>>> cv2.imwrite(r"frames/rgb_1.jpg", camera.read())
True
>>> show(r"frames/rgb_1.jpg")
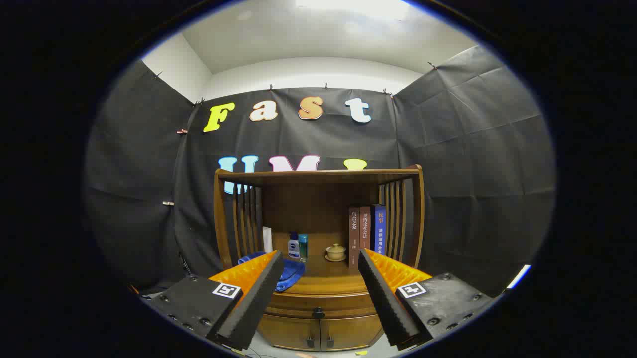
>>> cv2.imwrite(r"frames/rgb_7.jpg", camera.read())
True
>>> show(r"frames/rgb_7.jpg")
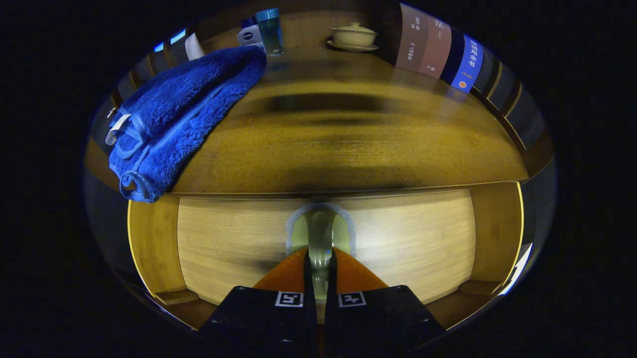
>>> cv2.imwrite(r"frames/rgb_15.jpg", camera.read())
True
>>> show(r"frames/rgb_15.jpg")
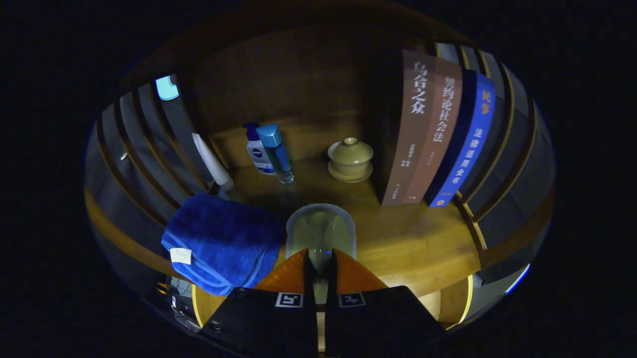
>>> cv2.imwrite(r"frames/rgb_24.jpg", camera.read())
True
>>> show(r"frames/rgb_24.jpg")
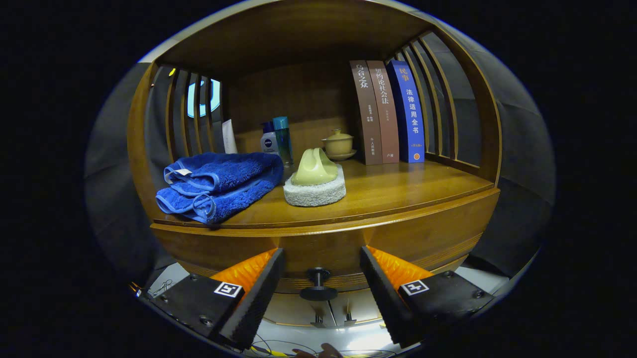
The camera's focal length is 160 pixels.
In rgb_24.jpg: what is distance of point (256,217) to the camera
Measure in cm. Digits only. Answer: 16
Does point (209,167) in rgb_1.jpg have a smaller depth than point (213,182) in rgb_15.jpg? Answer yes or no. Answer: No.
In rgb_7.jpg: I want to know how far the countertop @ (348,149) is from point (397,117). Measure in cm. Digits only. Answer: 5
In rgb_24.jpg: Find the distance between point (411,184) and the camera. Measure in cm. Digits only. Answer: 19
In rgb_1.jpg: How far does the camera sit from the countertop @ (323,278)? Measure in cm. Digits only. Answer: 46
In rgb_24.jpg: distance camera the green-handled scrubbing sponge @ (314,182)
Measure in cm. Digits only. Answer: 17
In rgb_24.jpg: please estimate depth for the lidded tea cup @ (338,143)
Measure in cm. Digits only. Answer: 36
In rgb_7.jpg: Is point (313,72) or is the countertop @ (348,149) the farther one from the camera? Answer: point (313,72)
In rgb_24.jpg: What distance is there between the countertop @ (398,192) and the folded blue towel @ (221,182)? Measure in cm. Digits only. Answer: 21
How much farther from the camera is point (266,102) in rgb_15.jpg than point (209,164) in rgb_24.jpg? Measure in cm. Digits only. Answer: 7
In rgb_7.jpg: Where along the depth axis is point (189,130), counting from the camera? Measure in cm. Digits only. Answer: 8
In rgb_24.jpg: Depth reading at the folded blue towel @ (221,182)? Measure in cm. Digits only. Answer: 16
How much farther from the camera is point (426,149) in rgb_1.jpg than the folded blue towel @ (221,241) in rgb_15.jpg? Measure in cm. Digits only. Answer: 78
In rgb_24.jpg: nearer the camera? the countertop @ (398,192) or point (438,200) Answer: point (438,200)
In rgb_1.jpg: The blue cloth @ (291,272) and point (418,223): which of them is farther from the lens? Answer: blue cloth @ (291,272)
